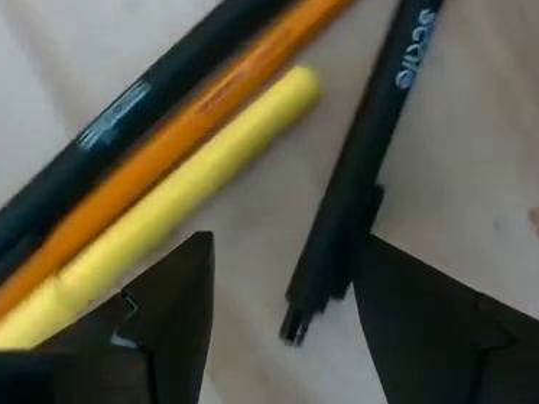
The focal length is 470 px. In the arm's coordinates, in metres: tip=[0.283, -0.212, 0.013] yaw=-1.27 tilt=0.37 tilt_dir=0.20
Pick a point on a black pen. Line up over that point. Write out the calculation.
Black pen: pixel (356, 181)
Spot straight below the gripper: (281, 248)
Gap right in the image ≈ 0.018 m
Gap up in the image ≈ 0.017 m
Image right, in the arm's axes = (cos(yaw), sin(yaw)) = (cos(-1.27), sin(-1.27)) = (0.296, -0.955)
Image up, in the arm's axes = (-sin(yaw), cos(yaw)) = (0.955, 0.296)
Move = gap right × image right + gap up × image up = 0.018 × (0.296, -0.955) + 0.017 × (0.955, 0.296) = (0.022, -0.012) m
Goal = tip + move = (0.283, -0.212) + (0.022, -0.012) = (0.305, -0.224) m
Distance to move = √(0.022² + (-0.012)²) = 0.025 m
Lined up to begin with (within 0.02 m)? 0.025 ≥ 0.02, so no
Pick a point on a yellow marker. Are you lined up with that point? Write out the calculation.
Yellow marker: pixel (174, 202)
Spot straight below the gripper: (281, 248)
Gap right in the image ≈ -0.026 m
Gap up in the image ≈ 0.011 m
Image right, in the arm's axes = (cos(yaw), sin(yaw)) = (cos(-1.27), sin(-1.27)) = (0.296, -0.955)
Image up, in the arm's axes = (-sin(yaw), cos(yaw)) = (0.955, 0.296)
Move = gap right × image right + gap up × image up = -0.026 × (0.296, -0.955) + 0.011 × (0.955, 0.296) = (0.003, 0.028) m
Goal = tip + move = (0.283, -0.212) + (0.003, 0.028) = (0.286, -0.184) m
Distance to move = √(0.003² + 0.028²) = 0.028 m
Lined up (within 0.02 m)? 0.028 ≥ 0.02, so no
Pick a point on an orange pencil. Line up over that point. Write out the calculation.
Orange pencil: pixel (208, 109)
Spot straight below the gripper: (281, 248)
Gap right in the image ≈ -0.018 m
Gap up in the image ≈ 0.034 m
Image right, in the arm's axes = (cos(yaw), sin(yaw)) = (cos(-1.27), sin(-1.27)) = (0.296, -0.955)
Image up, in the arm's axes = (-sin(yaw), cos(yaw)) = (0.955, 0.296)
Move = gap right × image right + gap up × image up = -0.018 × (0.296, -0.955) + 0.034 × (0.955, 0.296) = (0.027, 0.027) m
Goal = tip + move = (0.283, -0.212) + (0.027, 0.027) = (0.310, -0.185) m
Distance to move = √(0.027² + 0.027²) = 0.038 m
Lined up to begin with (within 0.02 m)? 0.038 ≥ 0.02, so no
